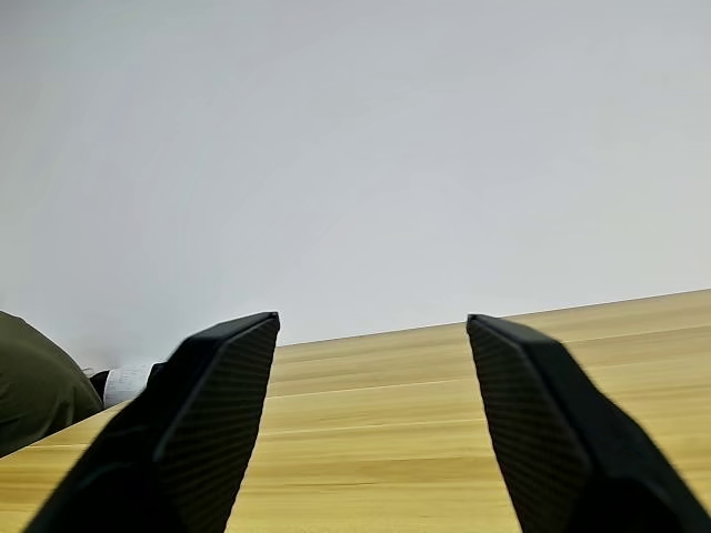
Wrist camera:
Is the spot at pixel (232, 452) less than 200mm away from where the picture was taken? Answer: yes
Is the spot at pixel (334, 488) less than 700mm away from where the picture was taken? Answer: yes
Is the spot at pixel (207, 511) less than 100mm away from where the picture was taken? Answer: yes
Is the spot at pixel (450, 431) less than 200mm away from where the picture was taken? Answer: no
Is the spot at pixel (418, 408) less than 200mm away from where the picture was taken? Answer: no
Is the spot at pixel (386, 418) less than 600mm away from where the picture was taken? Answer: yes
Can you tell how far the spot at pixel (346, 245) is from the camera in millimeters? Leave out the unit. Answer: 782
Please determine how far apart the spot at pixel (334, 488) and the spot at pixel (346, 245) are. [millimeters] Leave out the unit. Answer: 563
